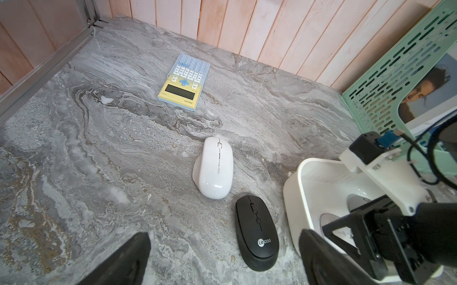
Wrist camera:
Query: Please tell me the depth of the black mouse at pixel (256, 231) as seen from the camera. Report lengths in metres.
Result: 0.227 metres
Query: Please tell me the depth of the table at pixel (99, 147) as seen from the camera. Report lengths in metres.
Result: 0.254 metres
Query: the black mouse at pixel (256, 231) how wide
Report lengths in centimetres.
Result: 5.8 centimetres
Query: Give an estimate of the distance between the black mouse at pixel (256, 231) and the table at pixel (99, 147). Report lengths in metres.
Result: 0.270 metres
